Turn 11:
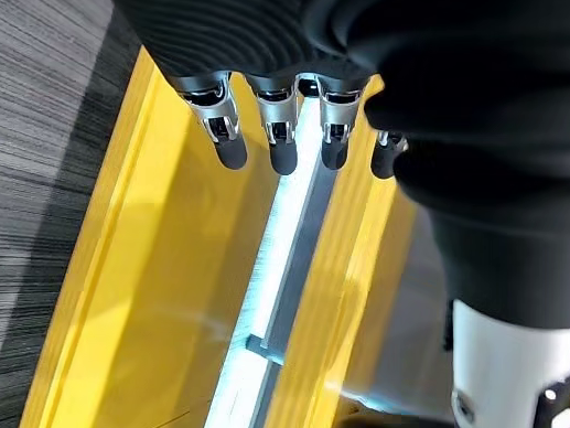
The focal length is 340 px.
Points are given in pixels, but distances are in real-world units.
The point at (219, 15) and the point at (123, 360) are 48.3 cm apart.
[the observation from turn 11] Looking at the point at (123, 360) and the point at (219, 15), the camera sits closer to the point at (219, 15).
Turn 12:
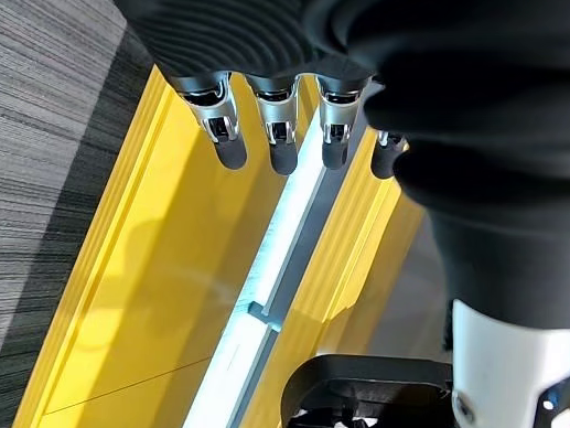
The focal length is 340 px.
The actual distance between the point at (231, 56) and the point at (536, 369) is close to 9.6 cm.
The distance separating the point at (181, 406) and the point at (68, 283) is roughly 37.0 cm.
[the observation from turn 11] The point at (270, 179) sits 71.8 cm from the camera.
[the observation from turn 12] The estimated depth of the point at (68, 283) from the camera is 43.1 cm.
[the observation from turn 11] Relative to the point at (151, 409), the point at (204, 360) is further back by 10.2 cm.
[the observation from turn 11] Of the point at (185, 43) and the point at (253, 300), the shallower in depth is the point at (185, 43).
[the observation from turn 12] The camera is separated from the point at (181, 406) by 65.6 cm.
